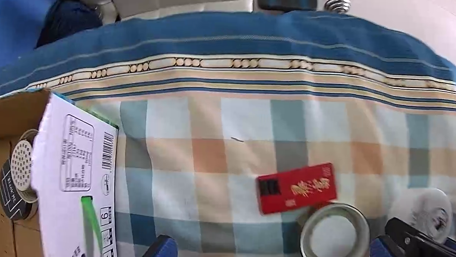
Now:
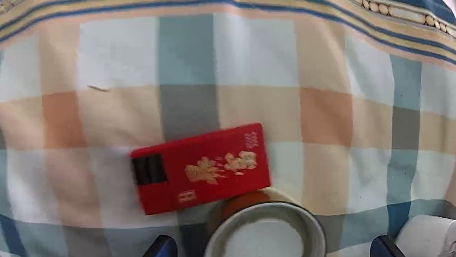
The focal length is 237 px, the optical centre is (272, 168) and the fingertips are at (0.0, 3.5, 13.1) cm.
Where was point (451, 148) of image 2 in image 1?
[454, 172]
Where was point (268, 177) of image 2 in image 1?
[335, 193]
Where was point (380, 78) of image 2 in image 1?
[399, 130]
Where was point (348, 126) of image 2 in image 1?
[379, 163]
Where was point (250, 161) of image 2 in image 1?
[326, 183]
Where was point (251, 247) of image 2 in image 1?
[326, 233]
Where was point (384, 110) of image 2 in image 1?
[402, 151]
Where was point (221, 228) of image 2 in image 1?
[309, 221]
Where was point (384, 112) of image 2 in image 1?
[402, 152]
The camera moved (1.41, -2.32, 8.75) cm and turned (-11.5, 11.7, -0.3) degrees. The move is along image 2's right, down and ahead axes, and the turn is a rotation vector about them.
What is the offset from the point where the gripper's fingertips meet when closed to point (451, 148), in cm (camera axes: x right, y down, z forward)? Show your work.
Match in image 1: (454, 172)
Lens distortion: too large to triangulate
Estimated depth ≈ 14.9 cm
Right of the camera ≈ 14.2 cm
Down from the camera ≈ -1.6 cm
Offset = (right, down, depth) - fingertips = (14.2, -1.6, 14.9) - (0.0, 3.5, 13.1) = (14.2, -5.1, 1.8) cm
Would closing now pinch that exact spot? no
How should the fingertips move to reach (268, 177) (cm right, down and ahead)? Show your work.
Match in image 1: (335, 193)
Lens distortion: small
Without the rotation = (335, 193) rotated by (11.5, -11.7, 0.3) degrees = (285, 145)
Disparity in y = 145 - 177 = -32 px
Pixels from centre = 145 - 168 = -23 px
Depth = (focal length * move down - pixels from centre * move ahead) / disparity = (237 * (-2.32) - (-23) * 8.75) / (-32) = (-549.84 - (-201.25)) / (-32) = -348.59 / (-32) = 10.9 cm
Right of the camera = (x - centre x) * depth / focal length = (268 - 272) * 10.9 / 237 = -0.2 cm
Down from the camera = (y - centre y) * depth / focal length = (177 - 168) * 10.9 / 237 = 0.4 cm
Offset = (right, down, depth) - fingertips = (-0.2, 0.4, 10.9) - (0.0, 3.5, 13.1) = (-0.2, -3.1, -2.2) cm
Would closing now pinch that exact spot? no
